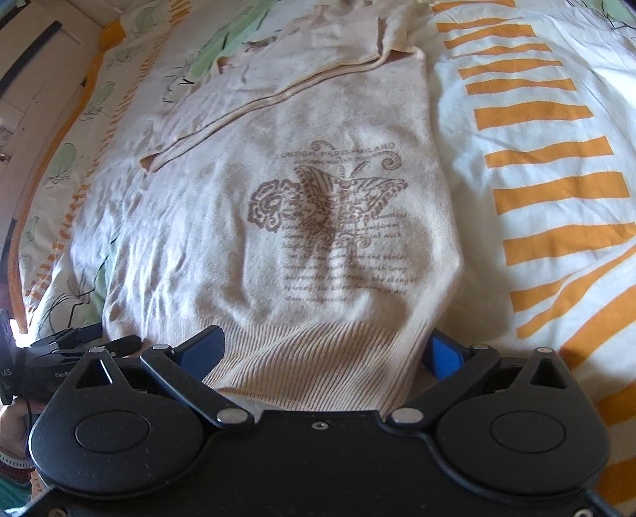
The Euclidean distance from the surface at (289, 413) to the surface at (264, 232) measures 167 mm.
The Euclidean distance from the surface at (131, 158) to the surface at (211, 130) measures 245 mm.
The Euclidean distance from the surface at (373, 25) to the surface at (520, 161) measures 222 mm.
Looking through the camera, the surface at (211, 130) is about 311 mm away.
